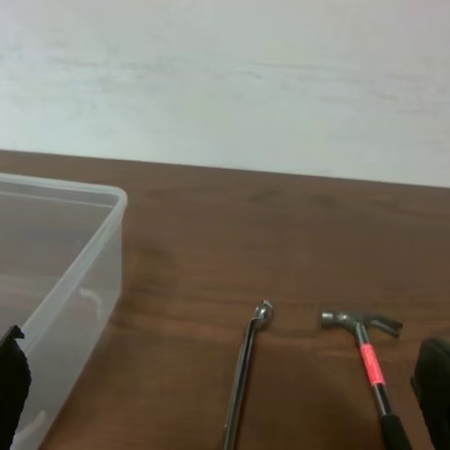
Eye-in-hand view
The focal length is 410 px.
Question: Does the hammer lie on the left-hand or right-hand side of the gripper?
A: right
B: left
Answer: A

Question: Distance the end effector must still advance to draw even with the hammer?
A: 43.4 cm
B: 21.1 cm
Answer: B

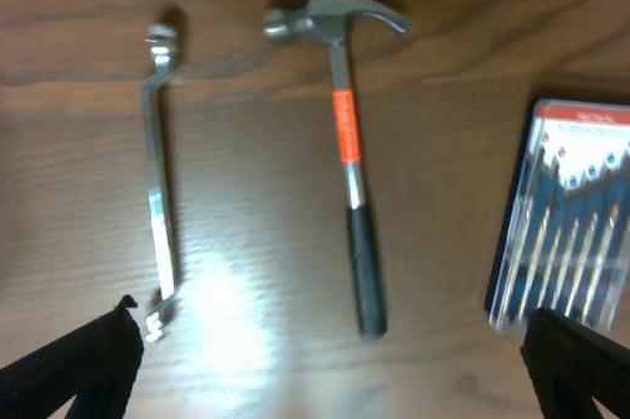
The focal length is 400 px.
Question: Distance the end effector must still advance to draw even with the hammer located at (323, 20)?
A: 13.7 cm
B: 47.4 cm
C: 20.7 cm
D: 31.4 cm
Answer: A

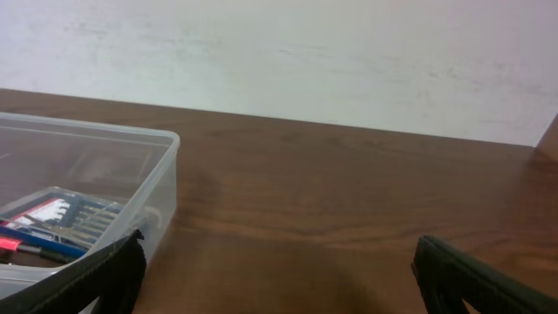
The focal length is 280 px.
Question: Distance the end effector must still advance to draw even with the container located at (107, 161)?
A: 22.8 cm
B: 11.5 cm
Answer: A

